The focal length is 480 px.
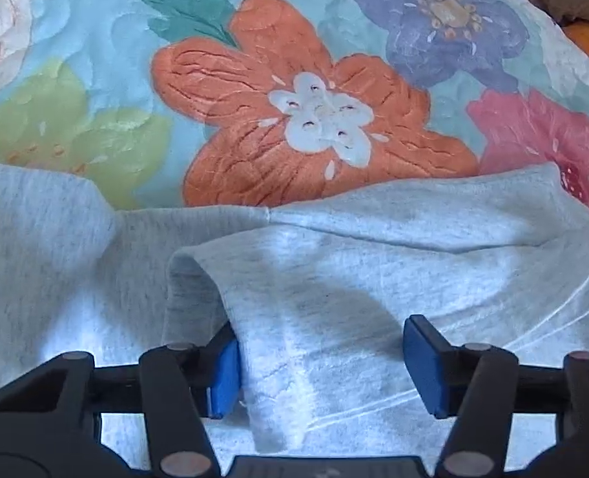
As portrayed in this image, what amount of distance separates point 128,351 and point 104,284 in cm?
2.4

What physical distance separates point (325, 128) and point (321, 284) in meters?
0.096

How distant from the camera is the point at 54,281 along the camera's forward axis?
0.139m

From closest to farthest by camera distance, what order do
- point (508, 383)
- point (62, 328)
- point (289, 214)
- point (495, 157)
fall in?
point (508, 383), point (62, 328), point (289, 214), point (495, 157)

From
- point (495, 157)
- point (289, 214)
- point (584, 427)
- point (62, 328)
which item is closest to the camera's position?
point (584, 427)

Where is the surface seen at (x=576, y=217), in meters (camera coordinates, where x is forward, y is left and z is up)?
(0.248, -0.163, 0.011)

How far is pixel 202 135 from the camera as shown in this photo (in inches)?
8.34

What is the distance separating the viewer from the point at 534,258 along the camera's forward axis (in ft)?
0.634

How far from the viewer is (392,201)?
0.638ft

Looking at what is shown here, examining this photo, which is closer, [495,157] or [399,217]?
[399,217]

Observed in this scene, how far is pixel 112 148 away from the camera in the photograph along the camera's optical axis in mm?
200

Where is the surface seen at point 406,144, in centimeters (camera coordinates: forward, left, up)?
(24.3, -5.8, 4.9)

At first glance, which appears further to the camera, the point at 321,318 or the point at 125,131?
the point at 125,131

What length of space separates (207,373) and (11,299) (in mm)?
74

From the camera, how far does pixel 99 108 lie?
20.4 centimetres

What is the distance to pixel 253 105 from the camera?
0.730 feet

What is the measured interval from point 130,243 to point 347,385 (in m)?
0.092

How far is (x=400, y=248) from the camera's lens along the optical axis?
0.574ft

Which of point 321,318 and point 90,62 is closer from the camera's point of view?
point 321,318

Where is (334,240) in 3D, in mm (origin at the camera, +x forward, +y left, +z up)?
(170, -14, -1)

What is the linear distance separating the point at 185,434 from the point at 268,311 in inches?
3.14

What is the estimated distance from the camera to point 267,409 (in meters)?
0.142

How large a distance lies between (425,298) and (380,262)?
21mm
